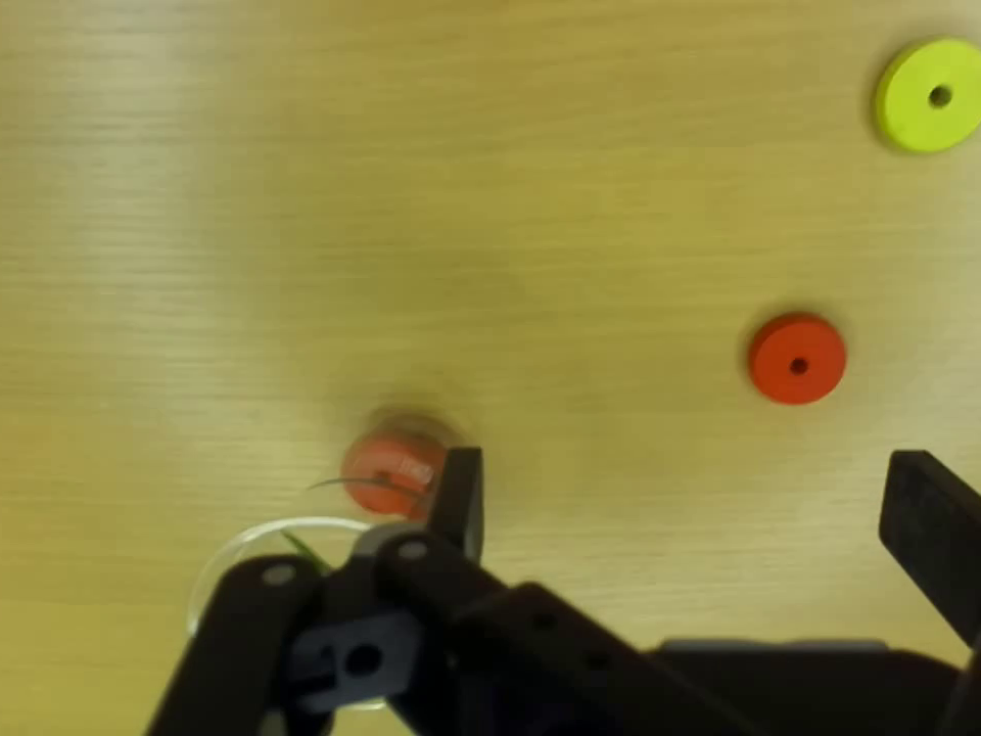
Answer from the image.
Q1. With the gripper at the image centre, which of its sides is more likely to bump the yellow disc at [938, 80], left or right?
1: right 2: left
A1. 1

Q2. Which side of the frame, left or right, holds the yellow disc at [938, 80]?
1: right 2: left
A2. 1

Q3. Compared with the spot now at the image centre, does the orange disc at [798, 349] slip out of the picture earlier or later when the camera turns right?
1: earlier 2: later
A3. 2

